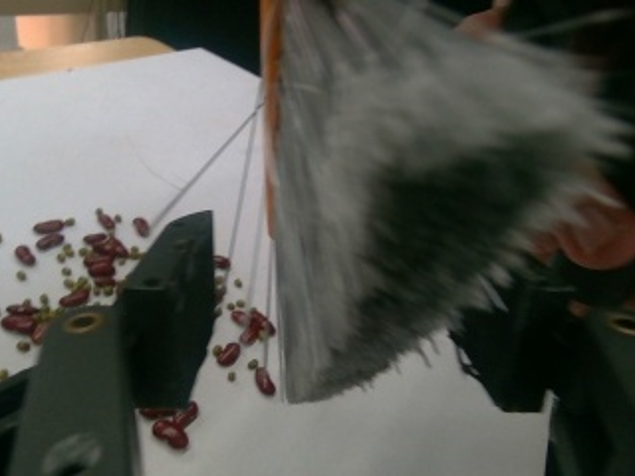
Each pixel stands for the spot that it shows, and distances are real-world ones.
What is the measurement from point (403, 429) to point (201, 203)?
0.664 ft

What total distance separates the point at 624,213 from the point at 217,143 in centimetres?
33.4

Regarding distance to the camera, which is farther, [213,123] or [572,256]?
[213,123]

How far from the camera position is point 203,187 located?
331 millimetres

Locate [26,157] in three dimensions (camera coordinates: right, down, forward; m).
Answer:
(-0.211, -0.059, 0.294)

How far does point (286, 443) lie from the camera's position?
0.198 meters

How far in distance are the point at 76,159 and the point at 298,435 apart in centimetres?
25.5

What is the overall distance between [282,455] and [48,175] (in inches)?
9.58

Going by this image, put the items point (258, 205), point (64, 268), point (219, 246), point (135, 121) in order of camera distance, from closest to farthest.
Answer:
point (64, 268) < point (219, 246) < point (258, 205) < point (135, 121)

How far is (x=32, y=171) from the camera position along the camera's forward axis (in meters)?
0.285

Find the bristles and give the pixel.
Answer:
(425, 187)

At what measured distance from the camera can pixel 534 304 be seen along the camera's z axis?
76 millimetres

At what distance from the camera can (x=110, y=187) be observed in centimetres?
29.7

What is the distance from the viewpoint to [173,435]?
7.08 inches

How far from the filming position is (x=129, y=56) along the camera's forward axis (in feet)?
1.732

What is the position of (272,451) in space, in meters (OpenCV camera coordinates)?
(-0.021, 0.097, 0.194)

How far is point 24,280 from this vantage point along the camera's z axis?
0.715 ft

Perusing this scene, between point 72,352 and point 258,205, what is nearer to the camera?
point 72,352
